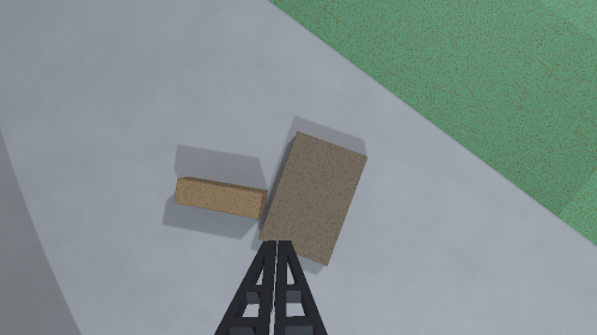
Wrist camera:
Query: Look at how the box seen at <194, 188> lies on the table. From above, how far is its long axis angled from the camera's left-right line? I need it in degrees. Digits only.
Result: 9
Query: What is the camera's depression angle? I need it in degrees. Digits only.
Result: 84
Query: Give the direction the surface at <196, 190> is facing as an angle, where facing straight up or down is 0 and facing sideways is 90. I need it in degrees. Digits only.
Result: 0
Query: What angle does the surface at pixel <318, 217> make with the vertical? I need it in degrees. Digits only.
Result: 90
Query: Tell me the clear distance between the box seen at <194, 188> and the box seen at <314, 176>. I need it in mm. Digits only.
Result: 5
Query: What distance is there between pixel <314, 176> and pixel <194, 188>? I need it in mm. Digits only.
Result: 115
